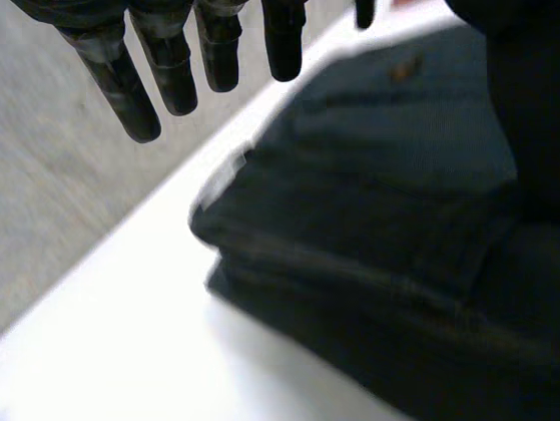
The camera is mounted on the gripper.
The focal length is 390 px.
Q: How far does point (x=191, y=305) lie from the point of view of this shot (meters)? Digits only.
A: 0.27
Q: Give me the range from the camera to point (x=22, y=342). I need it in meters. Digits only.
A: 0.43
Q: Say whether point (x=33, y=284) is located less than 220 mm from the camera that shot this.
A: nope
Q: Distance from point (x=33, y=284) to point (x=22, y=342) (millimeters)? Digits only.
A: 111
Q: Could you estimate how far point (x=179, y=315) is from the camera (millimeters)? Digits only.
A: 271
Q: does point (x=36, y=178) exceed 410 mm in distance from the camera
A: yep
